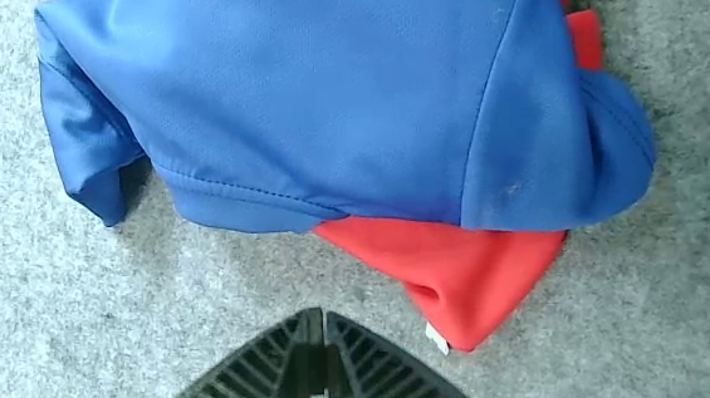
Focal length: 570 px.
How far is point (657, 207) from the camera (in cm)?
24.0
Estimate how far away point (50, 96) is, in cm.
28.1
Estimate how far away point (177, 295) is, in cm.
32.0
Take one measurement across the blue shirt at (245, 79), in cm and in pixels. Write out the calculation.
Real size ≈ 26.1 cm
Opposite edges: (42, 79), (615, 79)
Apparent size = 615 - 42 = 573 px
